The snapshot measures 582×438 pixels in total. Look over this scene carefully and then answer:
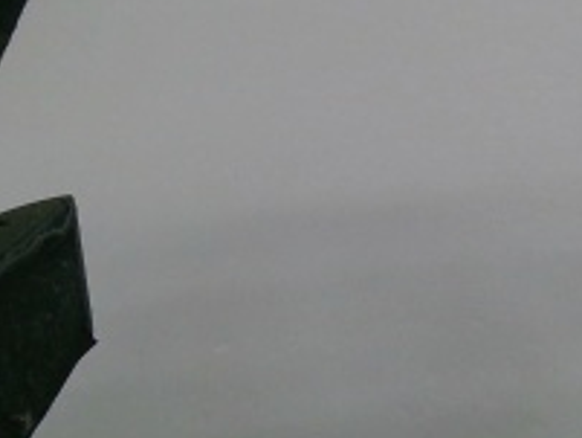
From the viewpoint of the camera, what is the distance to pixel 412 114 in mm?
188

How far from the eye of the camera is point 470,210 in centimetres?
16.4

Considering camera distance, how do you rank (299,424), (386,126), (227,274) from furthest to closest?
(386,126) > (227,274) > (299,424)

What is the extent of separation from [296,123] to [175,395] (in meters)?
0.089

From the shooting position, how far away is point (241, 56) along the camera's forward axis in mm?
217

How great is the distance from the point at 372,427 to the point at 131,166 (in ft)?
0.344

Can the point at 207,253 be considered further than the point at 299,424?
Yes

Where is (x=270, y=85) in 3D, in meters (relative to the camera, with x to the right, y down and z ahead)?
(-0.006, -0.043, 0.206)

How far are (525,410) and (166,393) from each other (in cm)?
7.8

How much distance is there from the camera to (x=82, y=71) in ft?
0.727

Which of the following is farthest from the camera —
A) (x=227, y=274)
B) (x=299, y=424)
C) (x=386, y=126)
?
(x=386, y=126)

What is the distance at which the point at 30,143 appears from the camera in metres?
0.201

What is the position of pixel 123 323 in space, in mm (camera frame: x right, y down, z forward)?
(-41, 25, 156)

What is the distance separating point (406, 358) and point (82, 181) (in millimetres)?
108

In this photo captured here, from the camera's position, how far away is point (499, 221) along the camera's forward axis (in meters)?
0.160

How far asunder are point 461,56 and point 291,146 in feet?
0.218

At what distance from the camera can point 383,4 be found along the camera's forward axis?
227 mm

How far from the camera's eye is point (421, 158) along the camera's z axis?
0.177m

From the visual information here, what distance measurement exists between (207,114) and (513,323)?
0.368 feet

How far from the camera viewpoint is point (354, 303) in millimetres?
151

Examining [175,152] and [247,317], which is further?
[175,152]

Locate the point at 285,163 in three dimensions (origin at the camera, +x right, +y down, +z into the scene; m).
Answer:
(-0.001, -0.016, 0.183)
